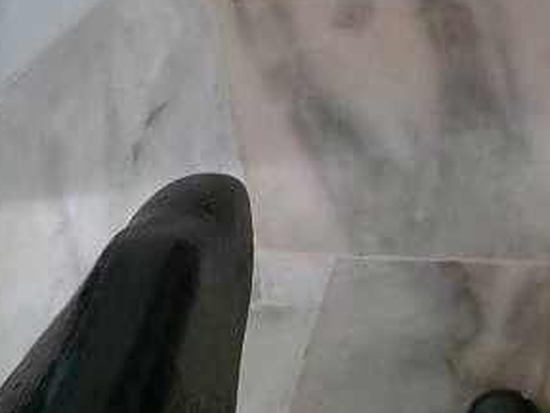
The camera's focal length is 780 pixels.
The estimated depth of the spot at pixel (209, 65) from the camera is 0.757 meters.
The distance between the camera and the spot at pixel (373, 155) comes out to 0.695 meters.
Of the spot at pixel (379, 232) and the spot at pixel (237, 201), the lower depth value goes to the spot at pixel (237, 201).
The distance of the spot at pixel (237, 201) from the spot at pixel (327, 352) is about 0.612 meters.
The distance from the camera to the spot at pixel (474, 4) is 0.680 meters.
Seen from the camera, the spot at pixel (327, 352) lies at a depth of 0.691 meters.
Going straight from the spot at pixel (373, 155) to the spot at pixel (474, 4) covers 0.168 meters.
